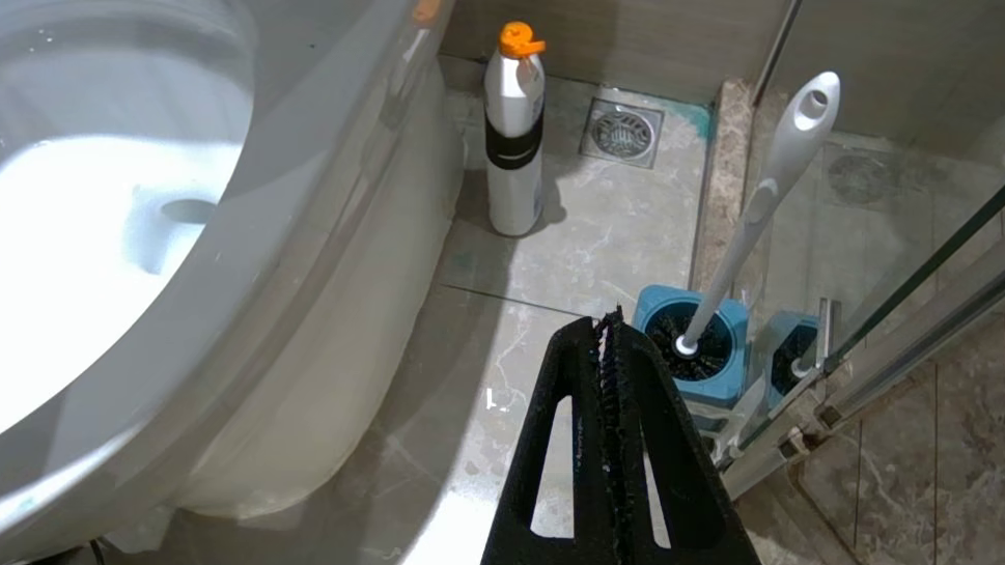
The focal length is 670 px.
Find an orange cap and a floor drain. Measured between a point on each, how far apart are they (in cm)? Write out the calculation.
Orange cap: at (518, 41), depth ≈ 59.1 cm
Floor drain: at (622, 132), depth ≈ 88.9 cm
Offset in the image plane ≈ 13.8 cm
Depth offset = 88.9 - 59.1 = 29.8 cm
Straight-line distance = sqrt(offset in the image plane^2 + depth offset^2) = sqrt(13.8^2 + 29.8^2) = 32.8 cm
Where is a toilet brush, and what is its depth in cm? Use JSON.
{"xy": [763, 202], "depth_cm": 41.1}
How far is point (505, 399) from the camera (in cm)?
74.2
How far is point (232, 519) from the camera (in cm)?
68.2
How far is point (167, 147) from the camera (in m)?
0.558
